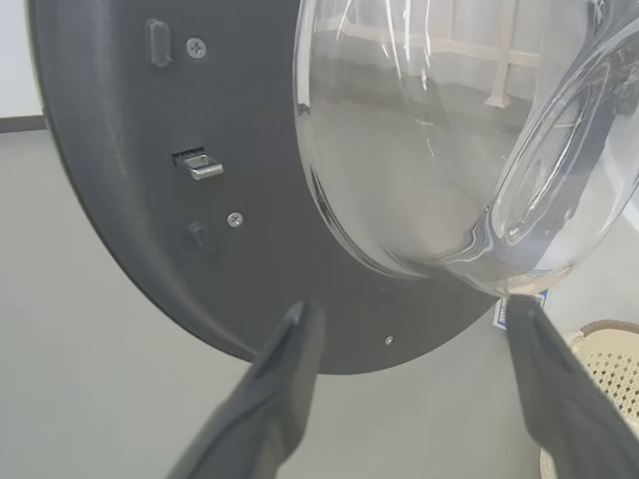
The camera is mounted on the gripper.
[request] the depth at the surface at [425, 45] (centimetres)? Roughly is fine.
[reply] ~22 cm
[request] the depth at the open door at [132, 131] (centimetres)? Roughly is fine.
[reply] ~19 cm
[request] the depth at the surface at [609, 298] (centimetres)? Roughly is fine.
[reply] ~54 cm
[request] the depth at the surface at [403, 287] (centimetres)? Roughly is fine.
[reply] ~33 cm
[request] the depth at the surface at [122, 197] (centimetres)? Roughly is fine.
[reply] ~20 cm
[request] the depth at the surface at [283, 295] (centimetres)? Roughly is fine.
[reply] ~26 cm
